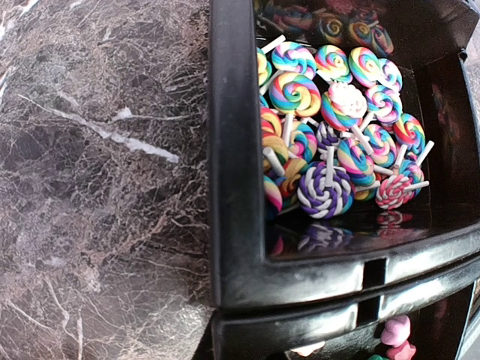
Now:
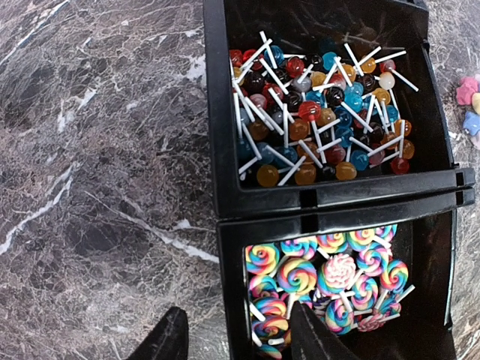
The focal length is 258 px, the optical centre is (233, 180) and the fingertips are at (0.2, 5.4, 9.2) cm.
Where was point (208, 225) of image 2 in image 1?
[153, 112]
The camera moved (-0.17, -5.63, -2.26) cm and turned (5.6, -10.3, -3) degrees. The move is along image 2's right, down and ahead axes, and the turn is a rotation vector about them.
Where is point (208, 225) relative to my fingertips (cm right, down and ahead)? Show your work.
Same point in image 1: (153, 112)
Lens distortion: small
With the camera's turn undone = (153, 112) rotated by (-5.6, 10.3, 3) degrees = (206, 138)
Disparity in y = 138 - 225 = -87 px
Pixels from centre = 138 - 180 = -42 px
Depth = (focal length × move down - pixels from centre × move ahead) / disparity = (258 × (-5.63) - (-42) × (-2.26)) / (-87) = (-1452.54 - 94.92) / (-87) = -1547.46 / (-87) = 17.8 cm
Right of the camera = (x - centre x) × depth / focal length = (208 - 233) × 17.8 / 258 = -1.7 cm
Down from the camera = (y - centre y) × depth / focal length = (225 - 180) × 17.8 / 258 = 3.1 cm
Offset = (right, down, depth) - fingertips = (-1.7, 3.1, 17.8) - (0.2, 5.4, 9.2) = (-1.9, -2.3, 8.6) cm
Between the fingers? no
